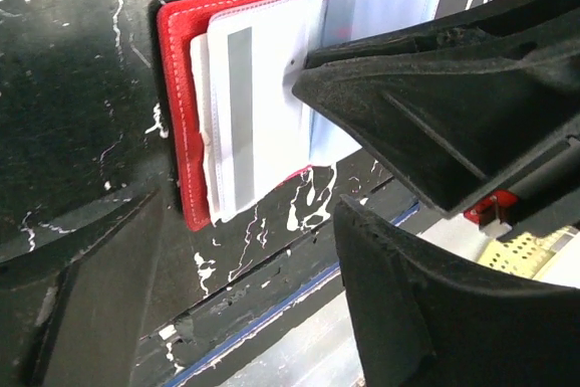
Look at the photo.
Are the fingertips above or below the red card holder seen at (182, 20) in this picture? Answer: below
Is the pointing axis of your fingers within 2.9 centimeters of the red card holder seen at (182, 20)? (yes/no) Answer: no
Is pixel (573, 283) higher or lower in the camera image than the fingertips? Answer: lower
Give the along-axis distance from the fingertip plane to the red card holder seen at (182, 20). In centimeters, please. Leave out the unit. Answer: 3.5
